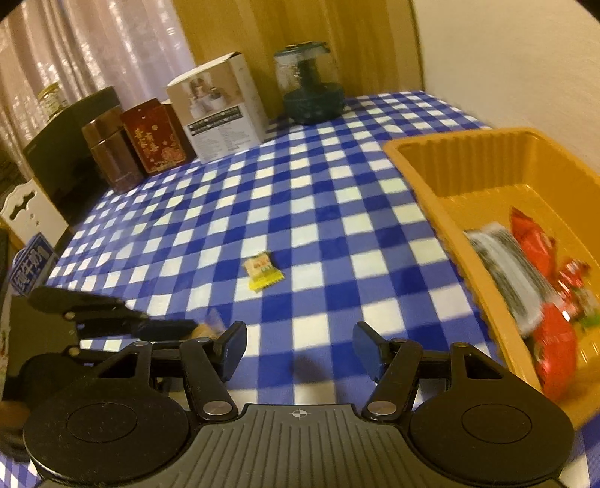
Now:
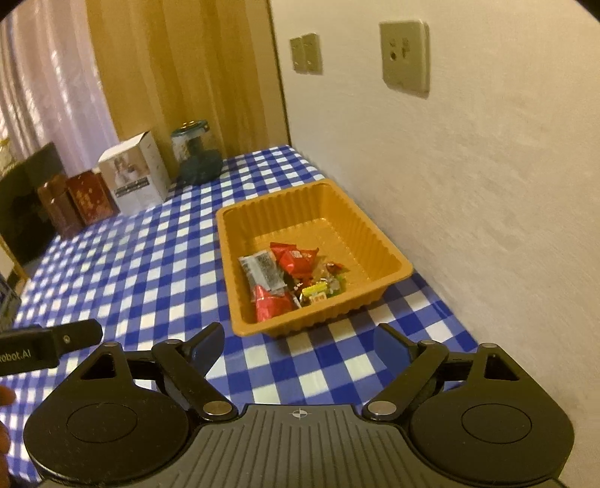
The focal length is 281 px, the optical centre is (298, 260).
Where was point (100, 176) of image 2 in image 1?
[169, 108]
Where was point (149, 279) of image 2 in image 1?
[245, 253]
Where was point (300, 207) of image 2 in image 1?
[498, 161]
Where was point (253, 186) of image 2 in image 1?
[399, 129]
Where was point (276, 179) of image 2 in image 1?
[429, 124]
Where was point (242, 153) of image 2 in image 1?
[365, 94]
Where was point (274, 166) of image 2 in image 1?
[417, 110]
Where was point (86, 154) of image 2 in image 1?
hidden
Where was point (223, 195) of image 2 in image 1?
[356, 137]
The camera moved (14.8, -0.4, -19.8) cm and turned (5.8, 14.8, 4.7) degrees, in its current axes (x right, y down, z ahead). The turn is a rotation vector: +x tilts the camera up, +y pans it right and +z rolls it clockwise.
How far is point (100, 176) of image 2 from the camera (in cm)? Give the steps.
Same point in image 1: (169, 108)
Lens distortion: too large to triangulate
Depth ≈ 60.5 cm
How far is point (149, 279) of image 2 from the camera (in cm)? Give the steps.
Same point in image 1: (245, 253)
Lens distortion: too large to triangulate
Depth ≈ 46.4 cm
